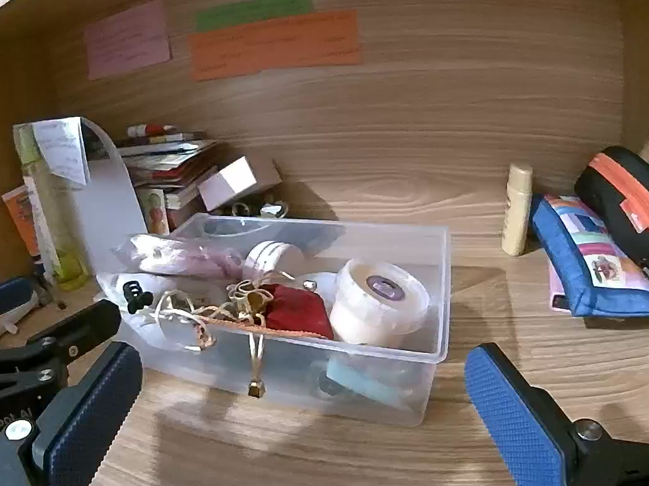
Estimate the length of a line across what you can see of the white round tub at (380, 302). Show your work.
Actual size ≈ 6.3 cm
Edges: (334, 299), (429, 309)
Apparent size = sqrt((429 - 334)^2 + (309 - 299)^2) = 96 px
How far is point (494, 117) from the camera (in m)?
0.378
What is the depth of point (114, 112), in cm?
49.5
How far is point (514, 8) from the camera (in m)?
0.314
